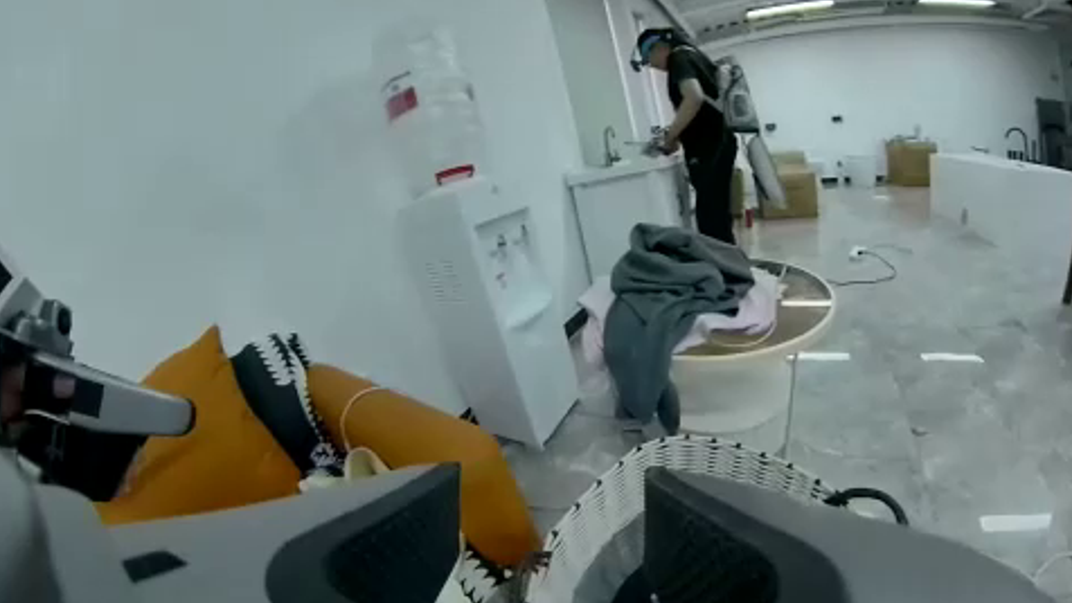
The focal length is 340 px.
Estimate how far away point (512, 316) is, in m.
0.937
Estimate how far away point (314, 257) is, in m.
0.776
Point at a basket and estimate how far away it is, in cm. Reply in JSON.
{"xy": [593, 547], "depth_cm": 43.0}
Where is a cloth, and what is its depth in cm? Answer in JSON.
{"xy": [674, 275], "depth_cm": 63.0}
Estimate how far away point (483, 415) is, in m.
1.147
